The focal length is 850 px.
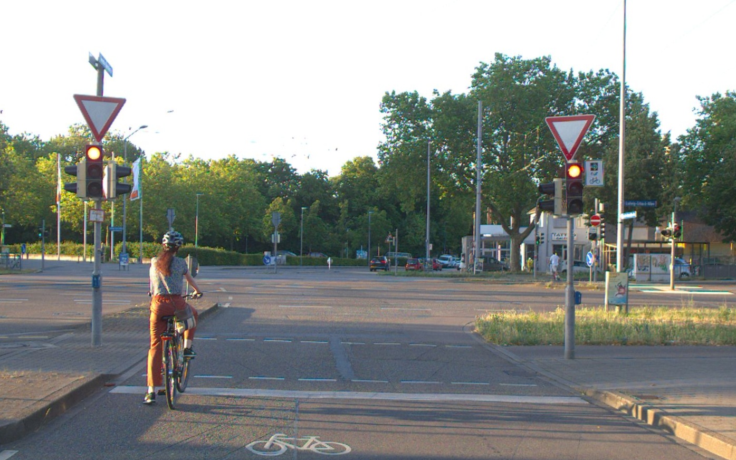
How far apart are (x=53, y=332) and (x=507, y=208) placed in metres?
50.1

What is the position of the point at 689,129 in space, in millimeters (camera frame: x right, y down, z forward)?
(26557, -7877, 71334)

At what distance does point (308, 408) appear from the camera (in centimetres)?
898

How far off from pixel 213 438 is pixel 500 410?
10.7 feet

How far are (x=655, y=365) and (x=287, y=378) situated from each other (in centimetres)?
572

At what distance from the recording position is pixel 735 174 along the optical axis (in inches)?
2436

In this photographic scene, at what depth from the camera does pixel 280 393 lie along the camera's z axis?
9829 mm

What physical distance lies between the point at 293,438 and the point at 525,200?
57810 mm

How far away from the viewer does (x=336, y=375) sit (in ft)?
38.2

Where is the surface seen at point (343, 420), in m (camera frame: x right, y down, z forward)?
(-0.25, 1.80, 8.40)

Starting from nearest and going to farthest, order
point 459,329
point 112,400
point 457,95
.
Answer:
point 112,400
point 459,329
point 457,95

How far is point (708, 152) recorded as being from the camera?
6935 centimetres

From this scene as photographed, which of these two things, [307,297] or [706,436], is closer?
[706,436]

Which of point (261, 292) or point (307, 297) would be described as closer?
point (307, 297)

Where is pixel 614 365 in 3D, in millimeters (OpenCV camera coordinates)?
(3787, 1988, 13147)

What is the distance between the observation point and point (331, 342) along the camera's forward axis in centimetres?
1584

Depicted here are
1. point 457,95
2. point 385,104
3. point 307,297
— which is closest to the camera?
point 307,297

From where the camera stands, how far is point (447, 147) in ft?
213

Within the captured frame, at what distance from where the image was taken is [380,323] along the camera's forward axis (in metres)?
20.2

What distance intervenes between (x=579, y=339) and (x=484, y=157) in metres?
50.3

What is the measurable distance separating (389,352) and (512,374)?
2.73m

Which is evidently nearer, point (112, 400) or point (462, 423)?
point (462, 423)

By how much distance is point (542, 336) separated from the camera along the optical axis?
55.9ft
